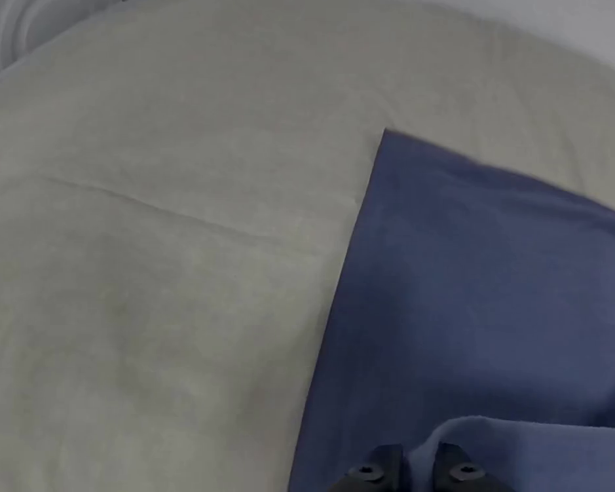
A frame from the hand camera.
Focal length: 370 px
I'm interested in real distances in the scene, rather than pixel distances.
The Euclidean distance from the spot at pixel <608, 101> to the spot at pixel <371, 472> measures 545mm.
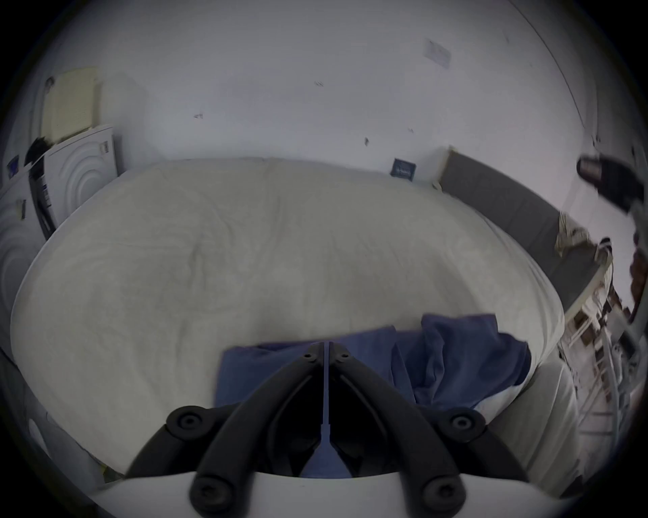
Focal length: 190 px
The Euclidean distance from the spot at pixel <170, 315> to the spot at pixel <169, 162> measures 979mm.
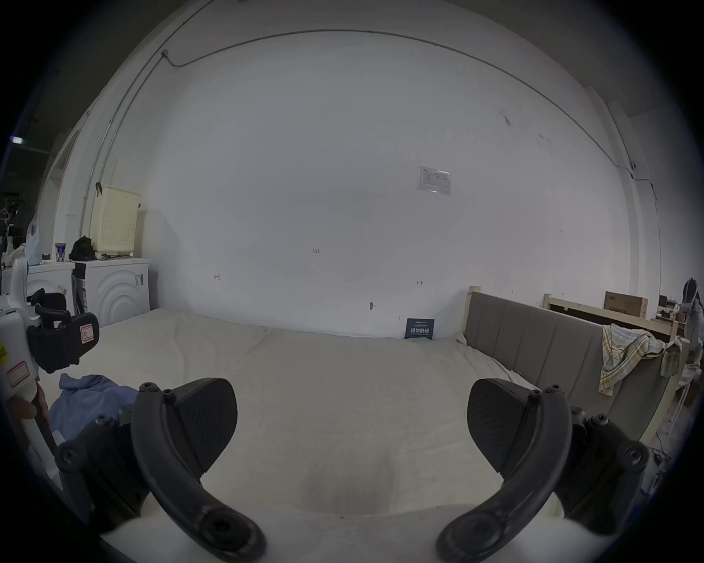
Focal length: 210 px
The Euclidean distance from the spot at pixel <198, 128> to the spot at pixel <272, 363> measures 1805mm.
